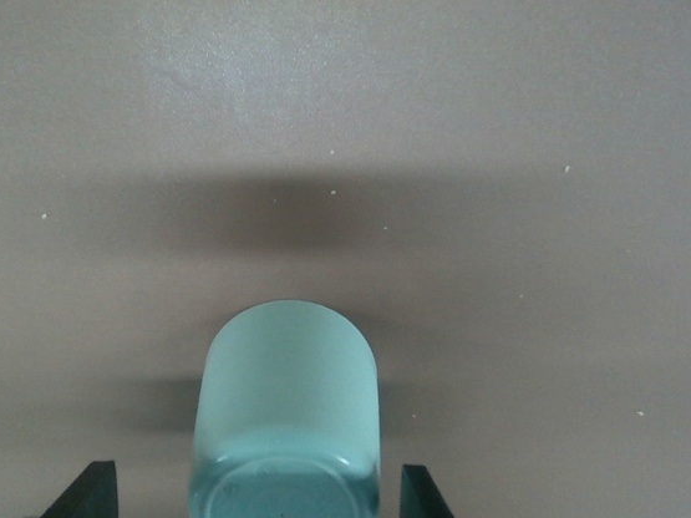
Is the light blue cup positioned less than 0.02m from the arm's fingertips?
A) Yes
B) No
B)
